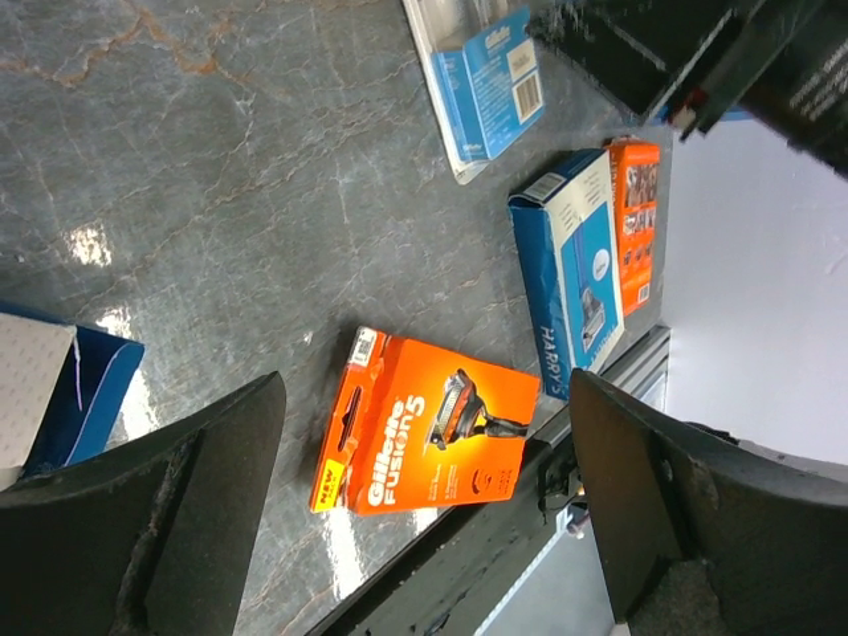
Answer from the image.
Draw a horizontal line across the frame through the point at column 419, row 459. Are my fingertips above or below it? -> The fingertips appear above the point at column 419, row 459 in the frame.
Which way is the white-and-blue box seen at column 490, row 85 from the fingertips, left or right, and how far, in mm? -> Should be 38mm right.
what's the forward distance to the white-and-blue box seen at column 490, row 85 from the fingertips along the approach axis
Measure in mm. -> Roughly 227mm ahead of the tips.
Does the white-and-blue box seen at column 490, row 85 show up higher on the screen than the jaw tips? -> Yes.
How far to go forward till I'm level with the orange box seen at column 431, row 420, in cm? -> About 7.5cm, forward only.
